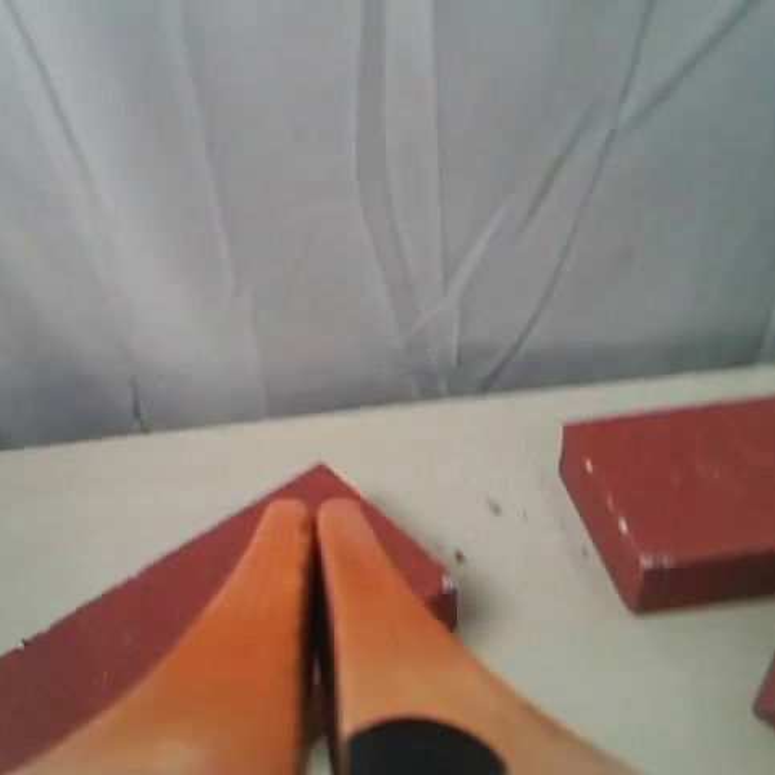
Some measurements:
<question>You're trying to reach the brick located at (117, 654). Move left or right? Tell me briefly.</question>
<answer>Confirmed: left.</answer>
